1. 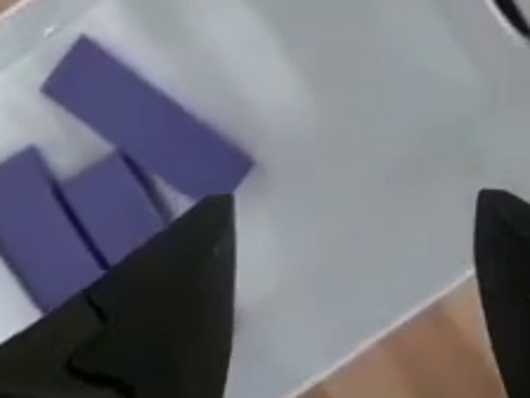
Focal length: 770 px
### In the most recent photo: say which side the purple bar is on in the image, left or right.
left

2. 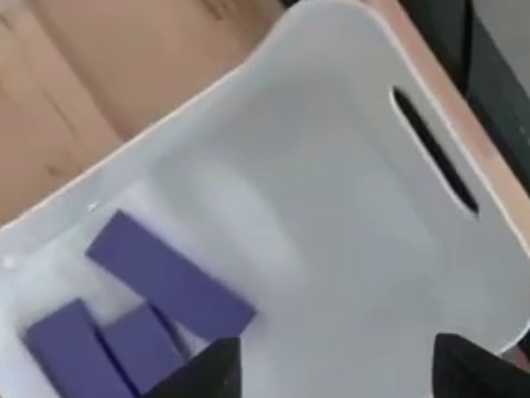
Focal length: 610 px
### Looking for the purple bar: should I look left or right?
left

